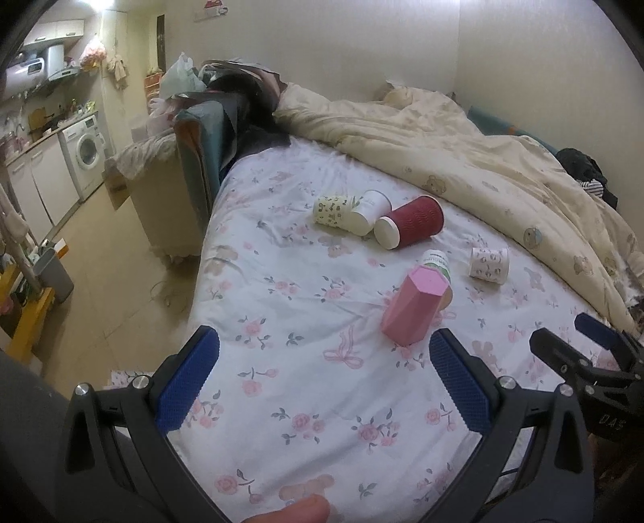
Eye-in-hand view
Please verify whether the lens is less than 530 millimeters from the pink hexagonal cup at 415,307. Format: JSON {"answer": true}
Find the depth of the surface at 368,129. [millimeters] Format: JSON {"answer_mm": 743}
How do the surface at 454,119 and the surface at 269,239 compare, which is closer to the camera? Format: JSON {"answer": "surface at 269,239"}
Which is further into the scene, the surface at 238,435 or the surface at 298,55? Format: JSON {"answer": "surface at 298,55"}
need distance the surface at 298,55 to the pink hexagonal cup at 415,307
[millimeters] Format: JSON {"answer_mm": 1650}
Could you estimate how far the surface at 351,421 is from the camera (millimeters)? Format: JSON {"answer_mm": 217}
